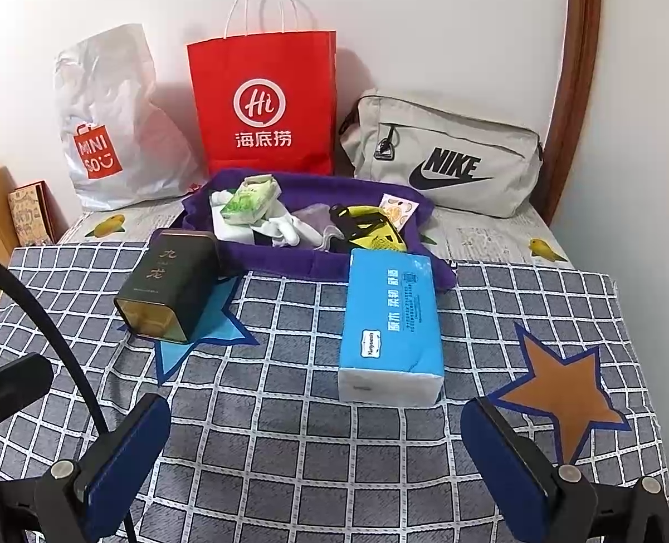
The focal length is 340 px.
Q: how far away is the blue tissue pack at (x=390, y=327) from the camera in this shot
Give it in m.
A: 0.287
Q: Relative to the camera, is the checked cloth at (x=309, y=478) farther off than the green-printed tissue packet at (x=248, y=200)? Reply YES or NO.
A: NO
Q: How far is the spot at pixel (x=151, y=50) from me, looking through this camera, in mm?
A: 510
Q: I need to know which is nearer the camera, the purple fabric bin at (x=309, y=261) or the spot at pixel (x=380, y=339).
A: spot at pixel (x=380, y=339)
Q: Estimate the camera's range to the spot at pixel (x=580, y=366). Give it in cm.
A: 31.8
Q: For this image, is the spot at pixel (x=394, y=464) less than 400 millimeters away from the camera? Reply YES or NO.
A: YES
